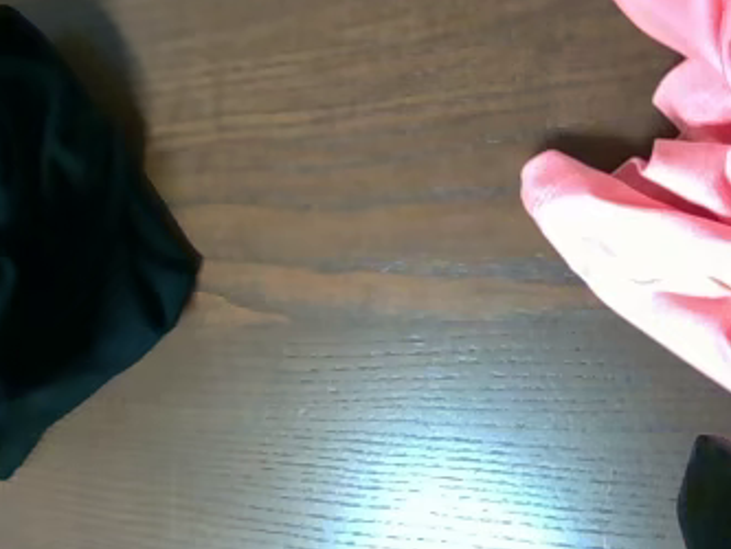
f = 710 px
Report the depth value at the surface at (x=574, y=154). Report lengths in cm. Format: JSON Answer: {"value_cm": 25.6}
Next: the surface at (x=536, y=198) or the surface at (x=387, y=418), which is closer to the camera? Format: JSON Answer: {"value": "surface at (x=536, y=198)"}
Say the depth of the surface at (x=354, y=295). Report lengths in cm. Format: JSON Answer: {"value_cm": 29.2}
